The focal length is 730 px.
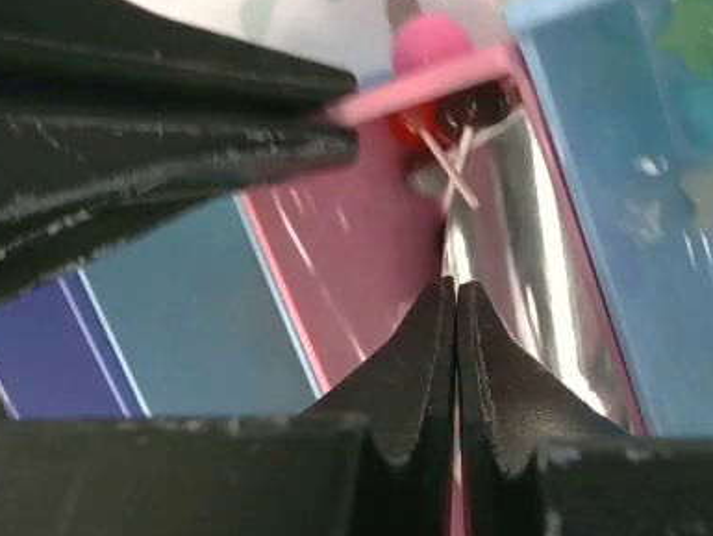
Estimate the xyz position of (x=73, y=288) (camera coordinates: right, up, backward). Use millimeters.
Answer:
(-80, -5, -223)

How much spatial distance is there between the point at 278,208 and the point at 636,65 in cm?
8.8

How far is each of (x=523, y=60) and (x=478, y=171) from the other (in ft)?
0.258

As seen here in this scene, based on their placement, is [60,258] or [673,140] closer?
[60,258]

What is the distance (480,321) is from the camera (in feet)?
0.388

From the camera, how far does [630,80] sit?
0.156m

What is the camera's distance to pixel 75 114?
0.111 metres

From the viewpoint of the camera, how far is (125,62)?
0.108 metres

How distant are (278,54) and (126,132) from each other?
0.102 ft

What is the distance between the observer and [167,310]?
0.777 ft

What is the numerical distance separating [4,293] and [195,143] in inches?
2.19

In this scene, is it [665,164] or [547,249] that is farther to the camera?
[547,249]

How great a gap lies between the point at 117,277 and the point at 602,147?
150 mm

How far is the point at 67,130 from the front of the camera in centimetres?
10.2

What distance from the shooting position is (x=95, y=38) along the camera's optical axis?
0.105 metres

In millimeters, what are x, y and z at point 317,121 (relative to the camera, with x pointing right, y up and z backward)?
(-7, 26, -131)

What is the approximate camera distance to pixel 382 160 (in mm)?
189

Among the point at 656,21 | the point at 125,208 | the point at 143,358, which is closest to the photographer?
the point at 125,208

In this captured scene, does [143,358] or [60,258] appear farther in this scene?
[143,358]

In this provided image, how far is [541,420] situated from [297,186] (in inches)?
3.97

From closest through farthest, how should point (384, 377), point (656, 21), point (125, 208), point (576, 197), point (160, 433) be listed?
point (160, 433) < point (384, 377) < point (576, 197) < point (125, 208) < point (656, 21)

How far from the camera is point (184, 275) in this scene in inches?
9.67

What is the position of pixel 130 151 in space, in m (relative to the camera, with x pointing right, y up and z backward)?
(-0.032, 0.017, -0.108)
